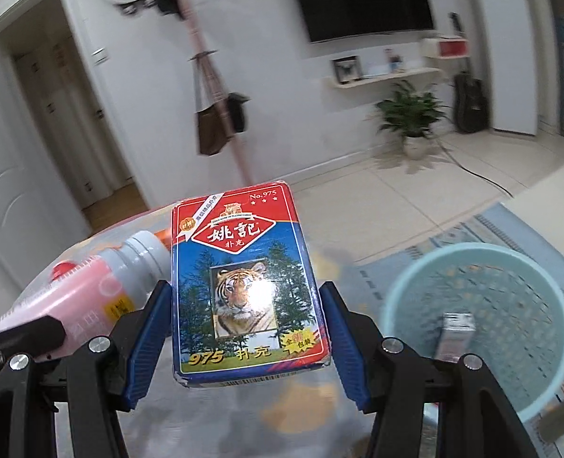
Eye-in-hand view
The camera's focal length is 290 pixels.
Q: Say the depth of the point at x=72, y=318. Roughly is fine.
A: approx. 12 centimeters
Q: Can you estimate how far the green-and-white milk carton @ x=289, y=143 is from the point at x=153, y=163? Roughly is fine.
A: The camera can't see the green-and-white milk carton from here.
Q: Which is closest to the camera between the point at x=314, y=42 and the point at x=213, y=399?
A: the point at x=213, y=399
